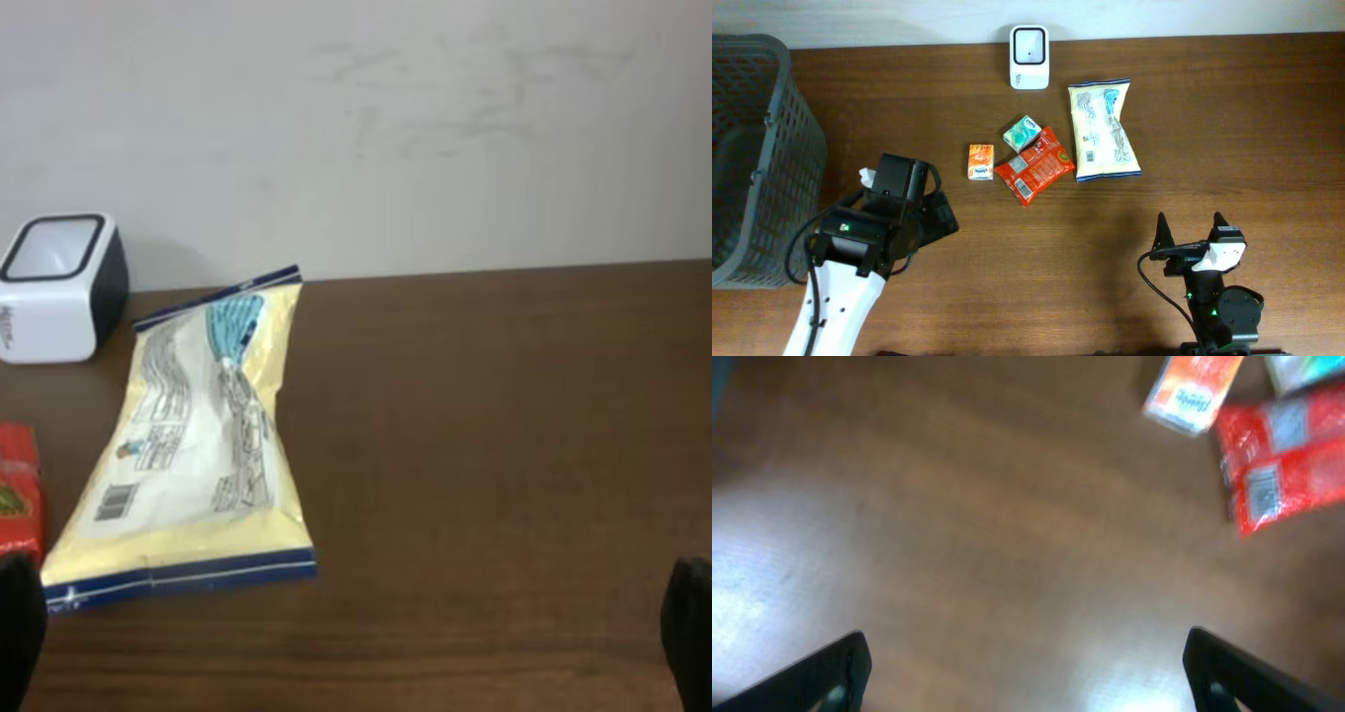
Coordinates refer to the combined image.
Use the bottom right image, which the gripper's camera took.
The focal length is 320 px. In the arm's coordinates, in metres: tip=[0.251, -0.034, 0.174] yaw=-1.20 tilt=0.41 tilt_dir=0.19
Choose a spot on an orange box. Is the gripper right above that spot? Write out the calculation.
Orange box: pixel (1195, 391)
Where the gripper would land: (1011, 560)
Gap right in the image: about 0.148 m
Gap up in the image: about 0.141 m
Image right, in the arm's axes = (cos(yaw), sin(yaw)) = (cos(-1.20), sin(-1.20)) = (0.362, -0.932)
Image up, in the arm's axes = (-sin(yaw), cos(yaw)) = (0.932, 0.362)
Move = gap right * image right + gap up * image up = 0.148 * (0.362, -0.932) + 0.141 * (0.932, 0.362) = (0.185, -0.087) m
Goal = tip + move = (0.251, -0.034) + (0.185, -0.087) = (0.436, -0.121) m
Distance to move = sqrt(0.185^2 + (-0.087)^2) = 0.204 m
Lined up (within 0.02 m)? 0.204 >= 0.02, so no
